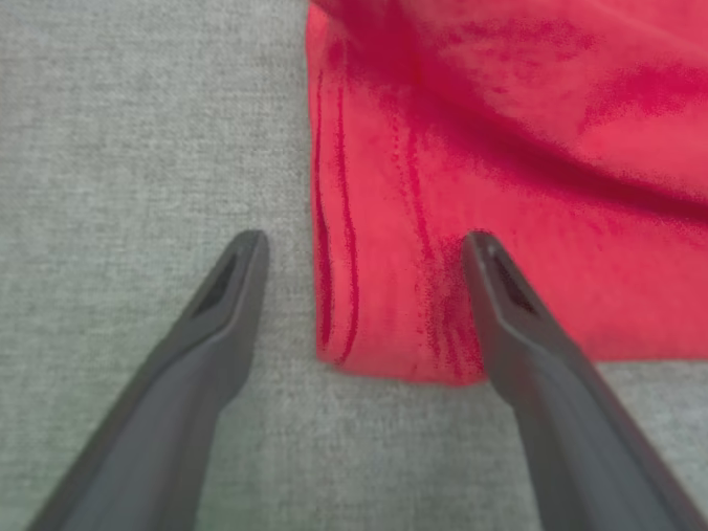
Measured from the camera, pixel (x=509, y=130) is 11 cm away.
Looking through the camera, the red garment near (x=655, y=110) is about 11 cm away.
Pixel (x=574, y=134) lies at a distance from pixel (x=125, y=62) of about 11 cm.
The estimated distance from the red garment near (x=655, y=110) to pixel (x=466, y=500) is 10 cm.
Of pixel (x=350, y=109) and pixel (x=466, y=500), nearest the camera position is pixel (x=466, y=500).
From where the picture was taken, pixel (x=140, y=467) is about 7 cm away.
